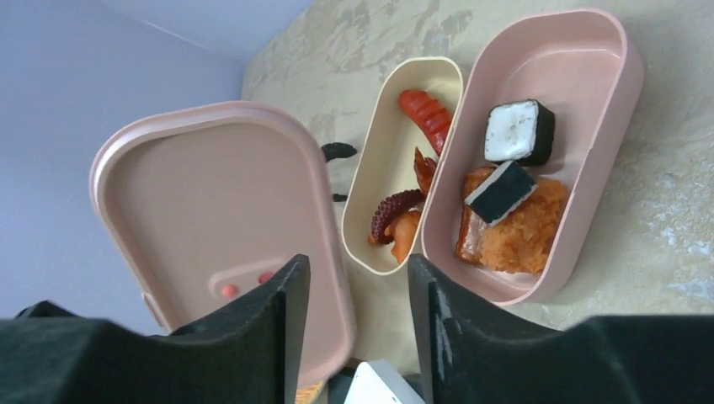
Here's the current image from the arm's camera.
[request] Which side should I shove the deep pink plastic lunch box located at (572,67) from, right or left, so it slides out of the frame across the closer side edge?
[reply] left
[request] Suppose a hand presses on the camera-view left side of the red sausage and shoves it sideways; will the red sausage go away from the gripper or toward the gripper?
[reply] away from the gripper
